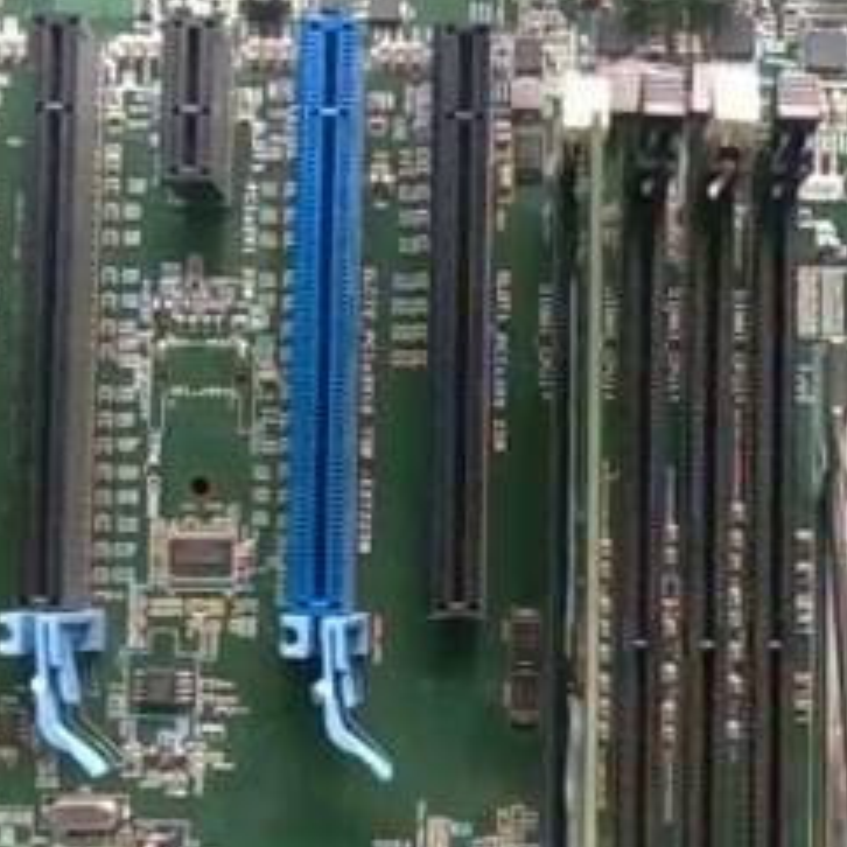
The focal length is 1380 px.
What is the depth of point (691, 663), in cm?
21.4
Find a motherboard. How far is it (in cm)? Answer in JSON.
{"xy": [691, 400], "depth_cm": 21.6}
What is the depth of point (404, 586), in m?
0.215
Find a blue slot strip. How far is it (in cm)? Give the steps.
Location: (323, 628)
Opposite edges: (309, 19), (337, 746)
Apparent size = √((337 - 309)² + (746 - 19)²) = 728 px
Actual size ≈ 10.9 cm
Distance from the camera = focal length · actual size / apparent size = 1380 · 10.9 / 728 = 20.7 cm
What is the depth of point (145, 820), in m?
0.212
